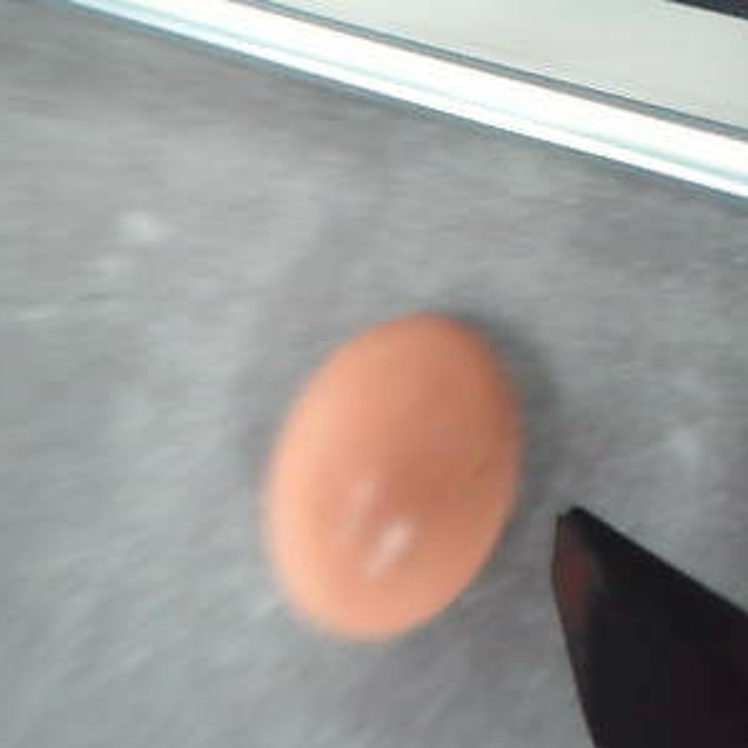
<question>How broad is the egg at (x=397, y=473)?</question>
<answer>~4.3 centimeters</answer>
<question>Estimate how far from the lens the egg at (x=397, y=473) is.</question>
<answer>~19.0 centimeters</answer>
